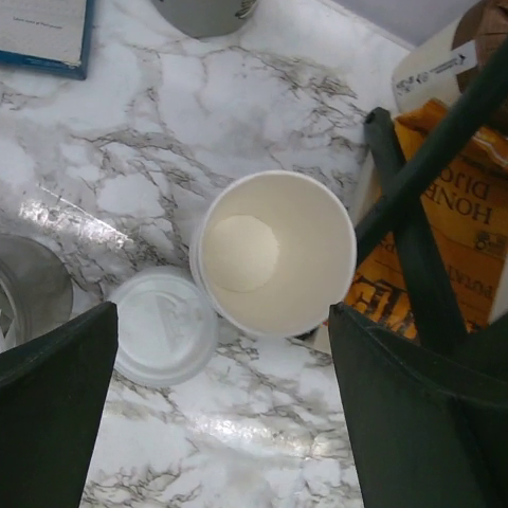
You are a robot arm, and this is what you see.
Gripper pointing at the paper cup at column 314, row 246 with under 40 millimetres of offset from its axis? no
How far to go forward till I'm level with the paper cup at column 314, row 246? About 9.6 centimetres along the axis.
